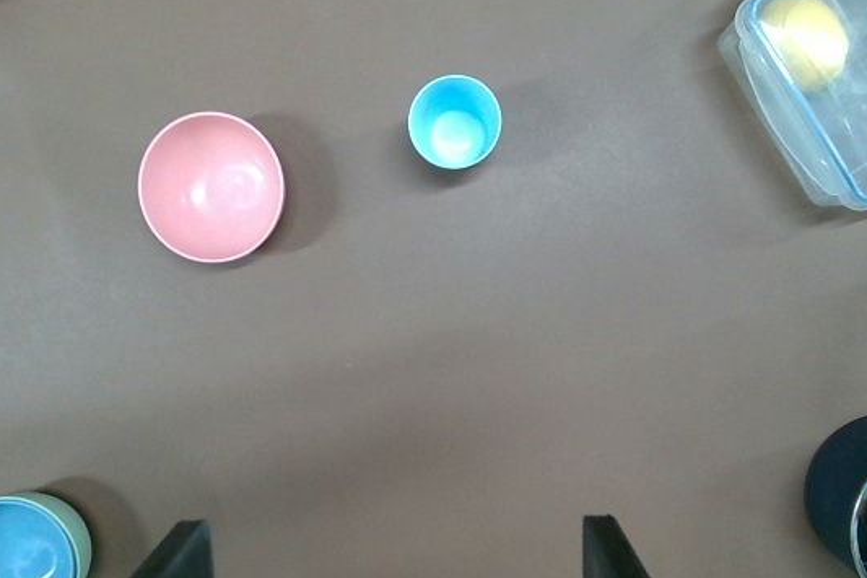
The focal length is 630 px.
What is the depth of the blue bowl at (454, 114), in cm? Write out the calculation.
Actual size ≈ 8.3 cm
Edge pixels: (454, 75), (454, 168)
Size in pixels = 168 - 75 = 93 px
Distance from the camera = focal length * actual size / size in pixels = 630 * 8.3 / 93 = 56.2 cm
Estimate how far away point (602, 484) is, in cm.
61.1
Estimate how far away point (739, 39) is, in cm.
54.9
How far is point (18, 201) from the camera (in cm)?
62.8
